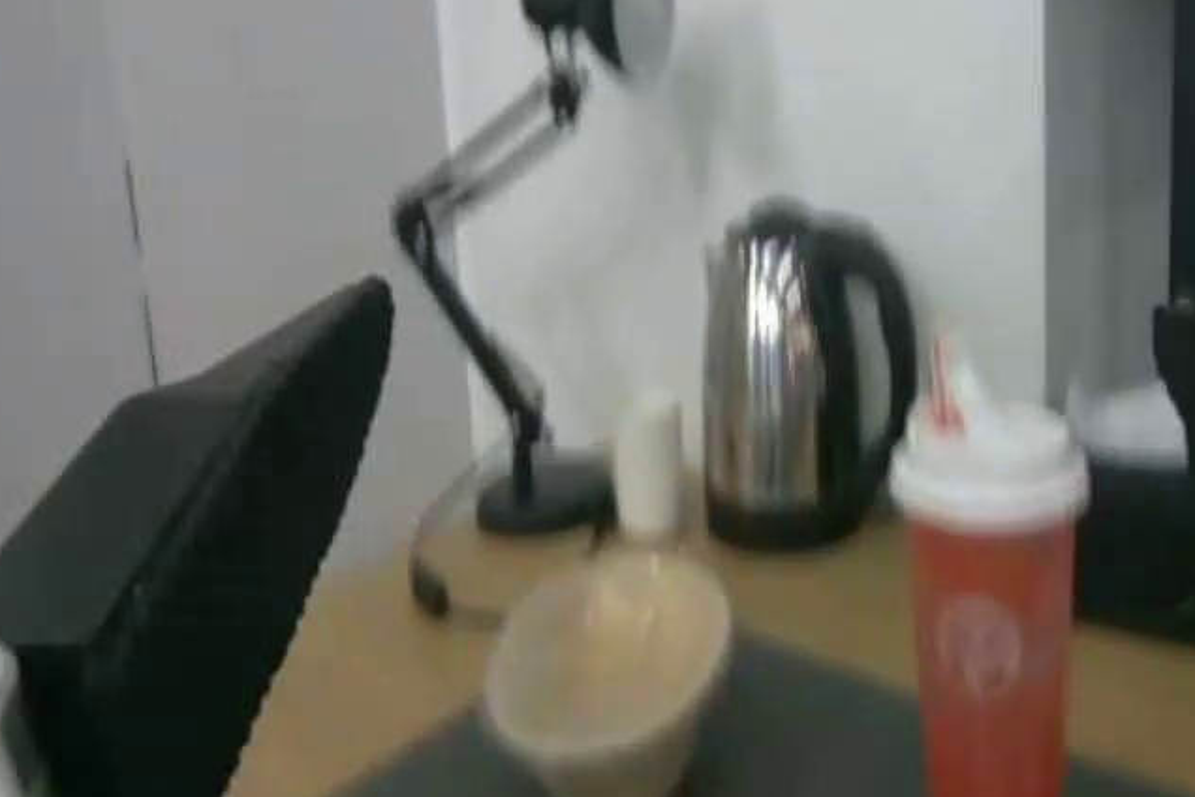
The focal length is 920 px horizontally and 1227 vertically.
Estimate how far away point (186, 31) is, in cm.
114.2
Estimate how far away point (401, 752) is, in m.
0.623
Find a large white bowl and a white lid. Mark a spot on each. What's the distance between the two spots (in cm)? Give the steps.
Large white bowl: pixel (615, 651), depth ≈ 64.0 cm
White lid: pixel (985, 467), depth ≈ 40.7 cm
Offset across the image ≈ 22.6 cm
Depth offset = 64.0 - 40.7 = 23.3 cm
Distance = √(offset across the image² + depth offset²) = √(22.6² + 23.3²) = 32.5 cm
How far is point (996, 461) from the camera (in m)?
0.406
